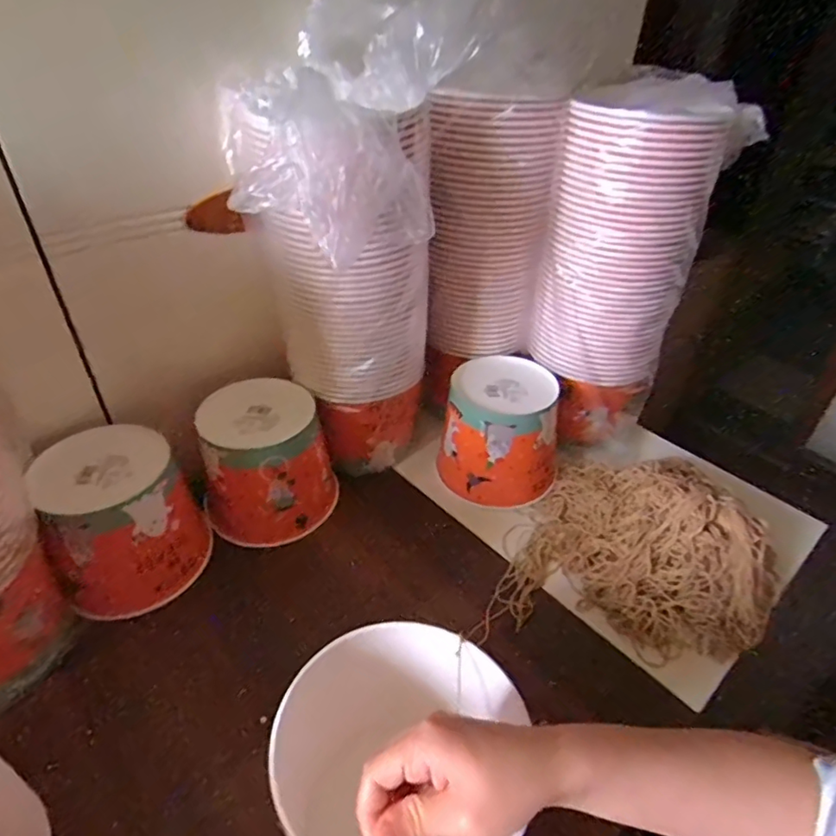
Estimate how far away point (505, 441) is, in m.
0.64
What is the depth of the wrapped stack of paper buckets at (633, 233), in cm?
66.0
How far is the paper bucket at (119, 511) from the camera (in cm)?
58.0
